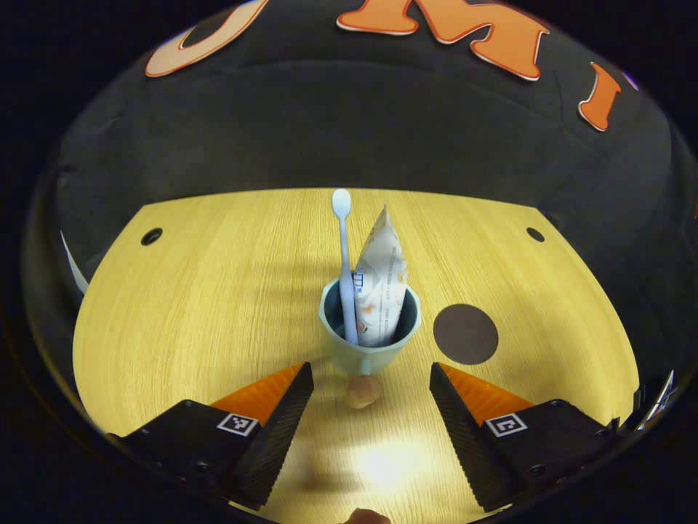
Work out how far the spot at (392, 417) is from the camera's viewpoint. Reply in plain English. 19.9 cm from the camera.
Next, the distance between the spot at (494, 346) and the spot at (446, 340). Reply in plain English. Just about 7.7 cm.
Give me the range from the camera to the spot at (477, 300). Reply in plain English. That's 31.3 cm.
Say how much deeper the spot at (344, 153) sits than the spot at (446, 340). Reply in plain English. I'd say 16.5 cm.
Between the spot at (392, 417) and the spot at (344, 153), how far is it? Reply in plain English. I get 50.6 cm.
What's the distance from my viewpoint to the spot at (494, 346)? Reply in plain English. 25.4 cm.
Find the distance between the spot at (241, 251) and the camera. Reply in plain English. I'd say 38.2 cm.
